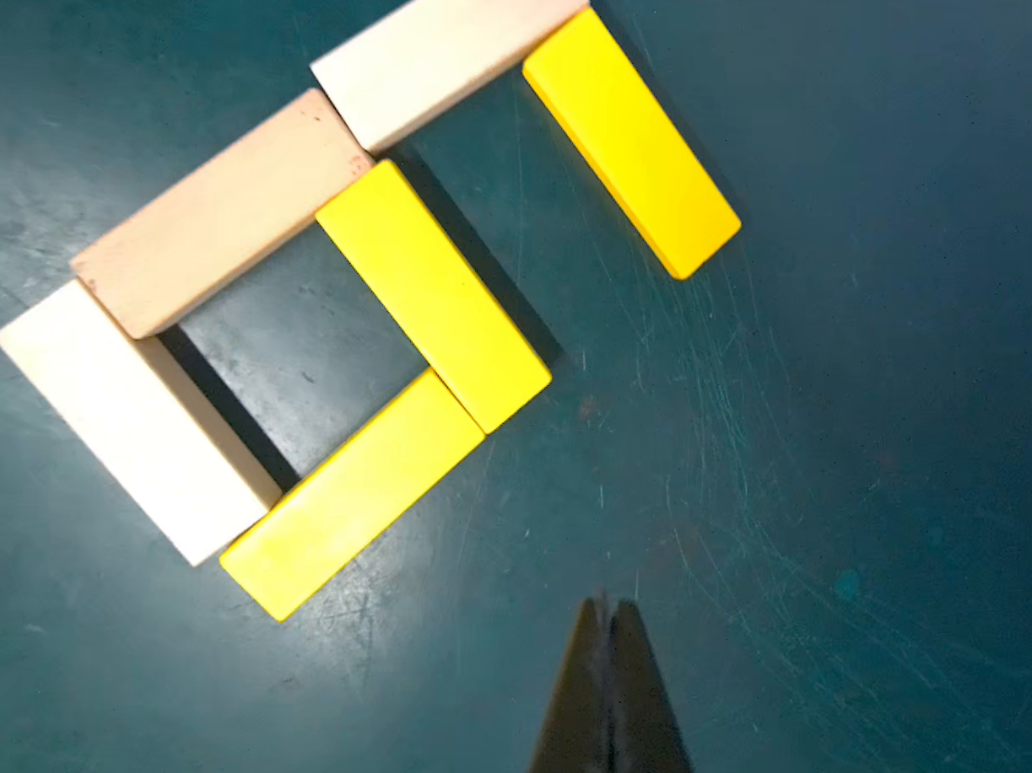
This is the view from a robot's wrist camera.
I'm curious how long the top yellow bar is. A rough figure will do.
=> 0.09 metres
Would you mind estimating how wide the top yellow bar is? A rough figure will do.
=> 0.03 metres
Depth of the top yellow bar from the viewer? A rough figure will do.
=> 0.20 metres
